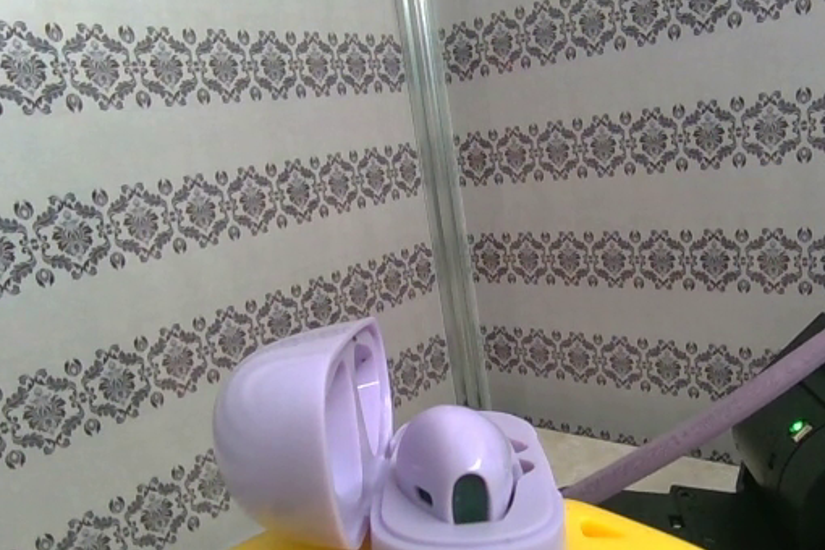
> Before I do anything, I need to know how wide the lilac earbud is. In cm, please.
approx. 1.4 cm
> Say the depth of the lilac earbud. In cm, please.
approx. 6.6 cm
